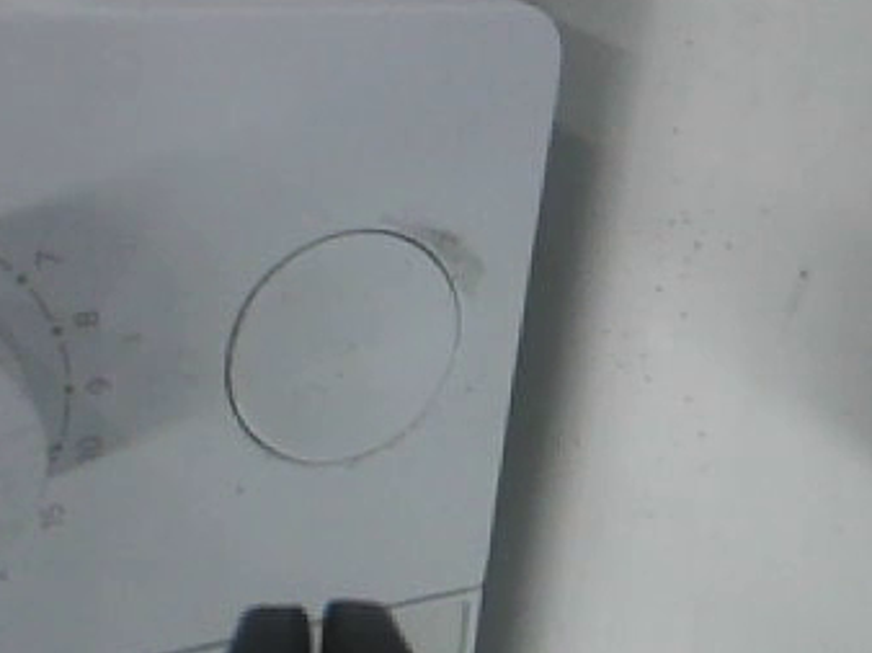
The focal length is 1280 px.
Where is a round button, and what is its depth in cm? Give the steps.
Pixel: (344, 336)
Edges: (288, 455), (397, 236)
Span in the image = sqrt((397 - 288)^2 + (455 - 236)^2) = 245 px
Physical span ≈ 3.4 cm
Depth = focal length * physical span / span in the image = 1280 * 3.4 / 245 = 17.8 cm
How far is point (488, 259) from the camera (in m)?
0.180
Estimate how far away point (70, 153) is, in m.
0.150
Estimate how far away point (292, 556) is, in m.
0.188
